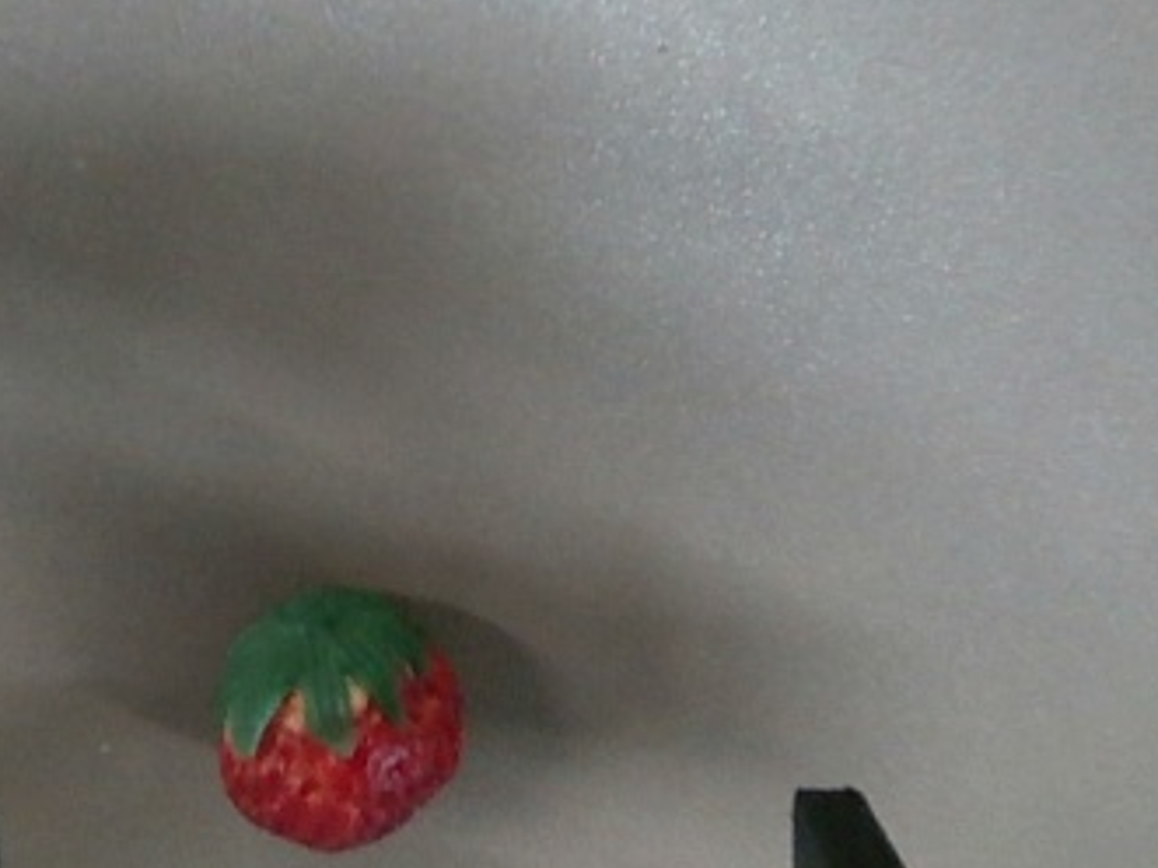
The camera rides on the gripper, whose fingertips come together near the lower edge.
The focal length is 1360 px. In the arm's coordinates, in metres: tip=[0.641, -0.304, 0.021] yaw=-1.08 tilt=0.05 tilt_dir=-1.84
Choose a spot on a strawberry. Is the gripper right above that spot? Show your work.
Strawberry: pixel (344, 705)
Going straight down, the gripper lands at: (399, 829)
Error right in the picture ≈ -0.006 m
Error up in the picture ≈ 0.017 m
Picture right, in the arm's axes = (cos(yaw), sin(yaw)) = (cos(-1.08), sin(-1.08)) = (0.471, -0.882)
Picture up, in the arm's axes = (-sin(yaw), cos(yaw)) = (0.882, 0.471)
Move = error right * picture right + error up * picture up = -0.006 * (0.471, -0.882) + 0.017 * (0.882, 0.471) = (0.012, 0.013) m
Target = tip + move = (0.641, -0.304) + (0.012, 0.013) = (0.653, -0.291) m
Length of the move = sqrt(0.012^2 + 0.013^2) = 0.018 m
Lined up (within 0.02 m)? 0.018 < 0.02, so yes
